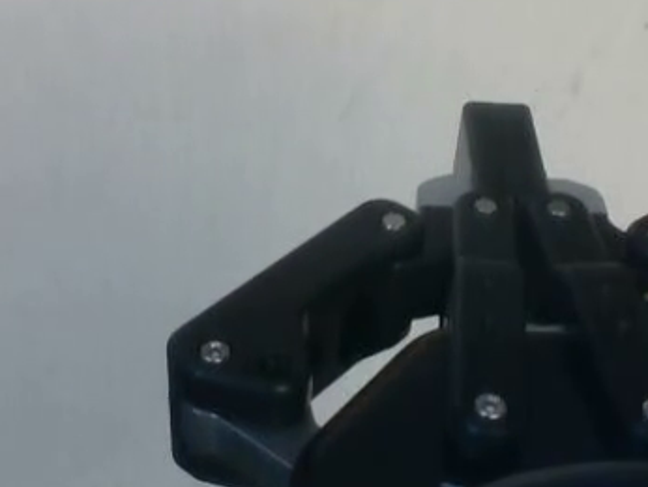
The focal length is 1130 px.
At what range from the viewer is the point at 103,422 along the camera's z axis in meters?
0.585

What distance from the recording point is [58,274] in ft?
1.801

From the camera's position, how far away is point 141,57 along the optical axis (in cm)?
50.2

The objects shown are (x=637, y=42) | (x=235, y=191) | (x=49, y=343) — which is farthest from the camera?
(x=49, y=343)

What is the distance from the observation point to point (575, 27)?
0.489 metres

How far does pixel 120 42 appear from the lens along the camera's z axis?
19.68 inches

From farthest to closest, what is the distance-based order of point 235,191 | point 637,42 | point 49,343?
1. point 49,343
2. point 235,191
3. point 637,42

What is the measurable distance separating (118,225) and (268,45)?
0.368 feet

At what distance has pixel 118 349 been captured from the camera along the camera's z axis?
565mm

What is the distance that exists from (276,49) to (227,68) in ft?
0.076

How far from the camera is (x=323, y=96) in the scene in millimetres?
506

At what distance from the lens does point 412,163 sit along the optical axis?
1.697ft

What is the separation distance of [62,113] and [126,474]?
0.199 m

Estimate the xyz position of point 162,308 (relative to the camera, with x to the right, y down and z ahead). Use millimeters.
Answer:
(-79, 32, 555)

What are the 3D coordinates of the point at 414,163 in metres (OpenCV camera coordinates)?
(0.041, -0.036, 0.517)

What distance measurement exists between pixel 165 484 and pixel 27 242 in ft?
0.496

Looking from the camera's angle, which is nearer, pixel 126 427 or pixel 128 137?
pixel 128 137

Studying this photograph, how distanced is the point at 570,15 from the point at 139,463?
0.311m

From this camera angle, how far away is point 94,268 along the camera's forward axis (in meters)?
0.547

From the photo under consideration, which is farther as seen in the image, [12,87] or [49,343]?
[49,343]

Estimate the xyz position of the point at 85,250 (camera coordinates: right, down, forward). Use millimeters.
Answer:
(-113, 3, 543)

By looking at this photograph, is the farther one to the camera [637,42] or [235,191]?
[235,191]

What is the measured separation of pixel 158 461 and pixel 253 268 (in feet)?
0.414
